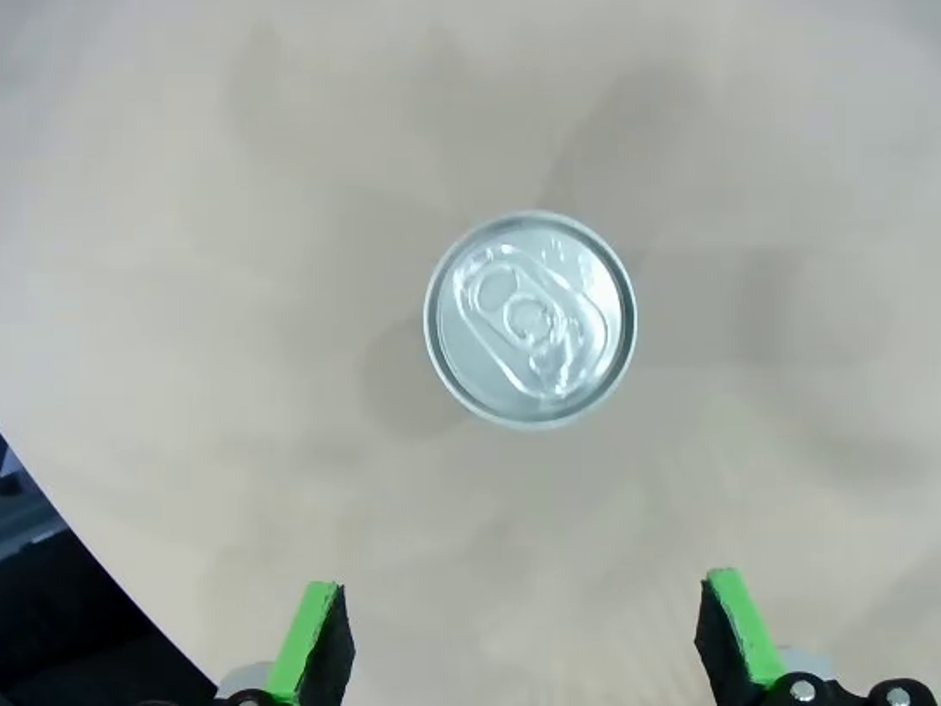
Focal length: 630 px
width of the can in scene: 5.2 cm.
